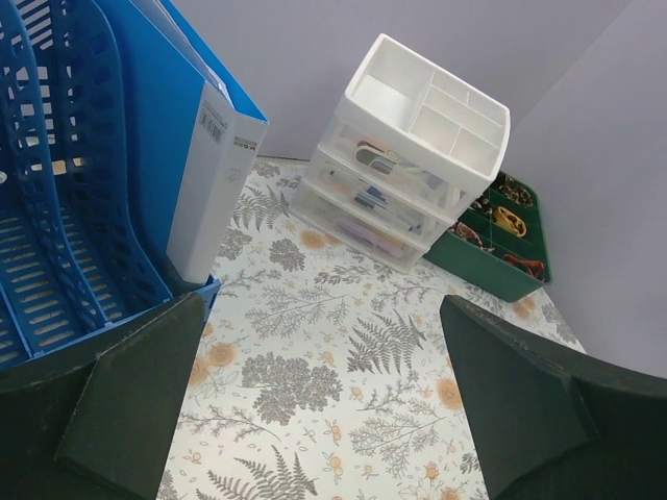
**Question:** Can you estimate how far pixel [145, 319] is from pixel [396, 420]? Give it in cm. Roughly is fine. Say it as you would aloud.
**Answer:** Forty-nine centimetres.

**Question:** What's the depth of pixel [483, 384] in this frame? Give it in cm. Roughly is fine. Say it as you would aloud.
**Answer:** Eleven centimetres.

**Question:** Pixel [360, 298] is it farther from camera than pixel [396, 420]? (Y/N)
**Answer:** Y.

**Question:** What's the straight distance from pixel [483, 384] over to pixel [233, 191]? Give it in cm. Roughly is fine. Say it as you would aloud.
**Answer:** Twenty-four centimetres.

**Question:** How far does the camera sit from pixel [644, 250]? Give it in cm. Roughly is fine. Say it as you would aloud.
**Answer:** Seventy-three centimetres.

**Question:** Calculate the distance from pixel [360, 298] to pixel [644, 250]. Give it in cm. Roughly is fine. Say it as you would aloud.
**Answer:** Fifty-four centimetres.

